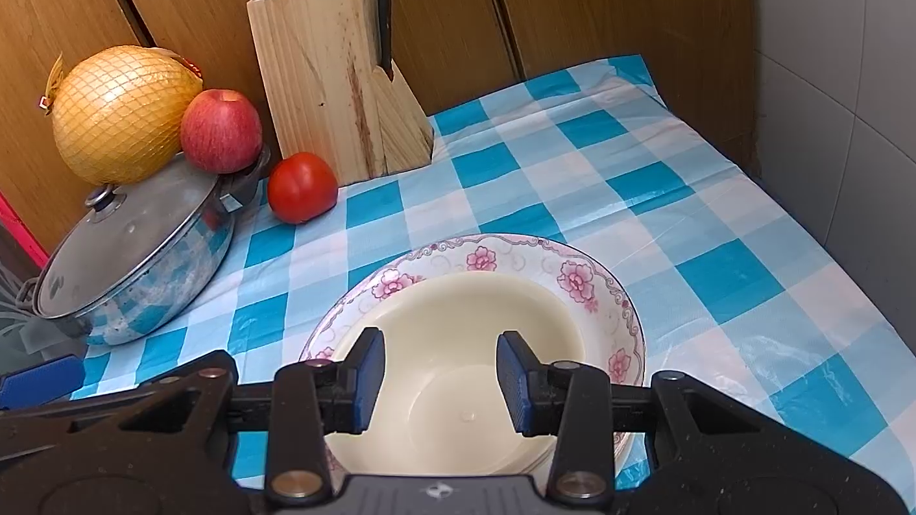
Would the tomato at <302, 183> appear on the left or right if this photo were shown mirrored?
right
Where should a robot be, left or right of the apple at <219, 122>, to pull it away from the side edge of the picture it's nearest?
right
